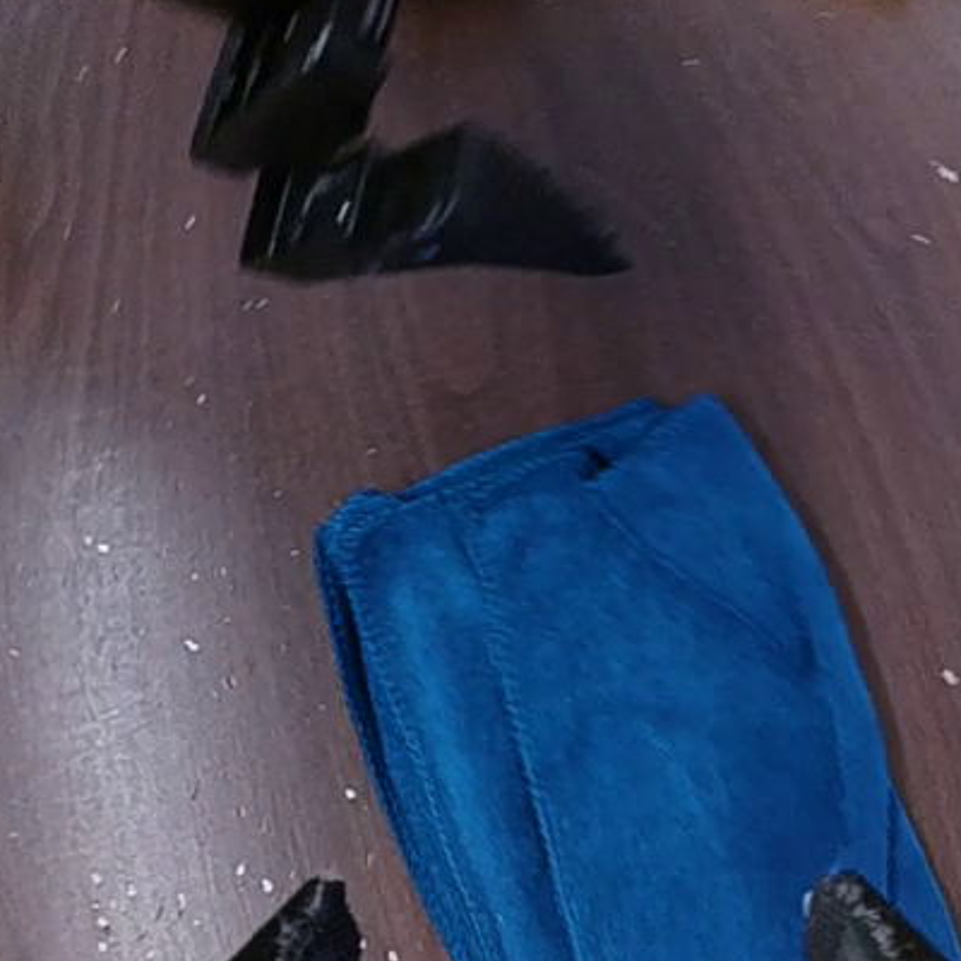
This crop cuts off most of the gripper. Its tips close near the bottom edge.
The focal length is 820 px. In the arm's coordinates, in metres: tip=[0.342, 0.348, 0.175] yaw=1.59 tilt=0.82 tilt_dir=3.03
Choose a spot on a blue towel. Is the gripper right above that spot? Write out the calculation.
Blue towel: at (611, 700)
Spot straight below the gripper: (520, 860)
Gap right in the image ≈ 0.028 m
Gap up in the image ≈ 0.049 m
Image right, in the arm's axes = (cos(yaw), sin(yaw)) = (cos(1.59), sin(1.59)) = (-0.019, 1.000)
Image up, in the arm's axes = (-sin(yaw), cos(yaw)) = (-1.000, -0.019)
Move = gap right * image right + gap up * image up = 0.028 * (-0.019, 1.000) + 0.049 * (-1.000, -0.019) = (-0.050, 0.027) m
New position = tip + move = (0.342, 0.348) + (-0.050, 0.027) = (0.292, 0.375) m
Length of the move = sqrt((-0.050)^2 + 0.027^2) = 0.057 m
Lined up (within 0.02 m)? 0.057 >= 0.02, so no
